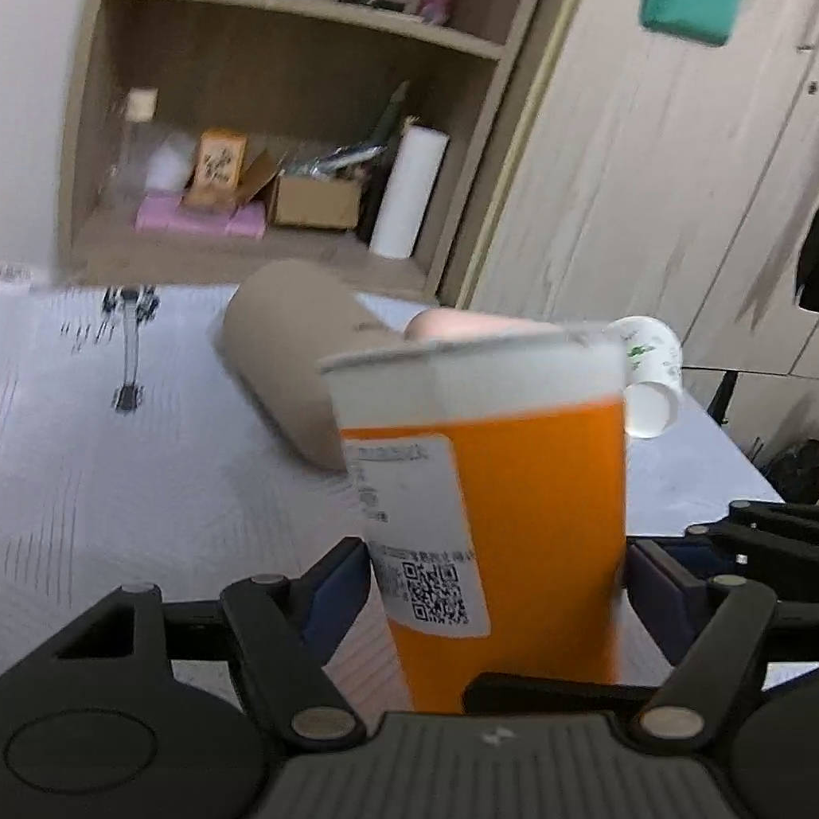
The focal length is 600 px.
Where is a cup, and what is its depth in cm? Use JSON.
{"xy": [484, 450], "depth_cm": 11.9}
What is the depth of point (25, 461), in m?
0.216
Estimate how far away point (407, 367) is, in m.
0.118
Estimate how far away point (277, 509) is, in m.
0.257
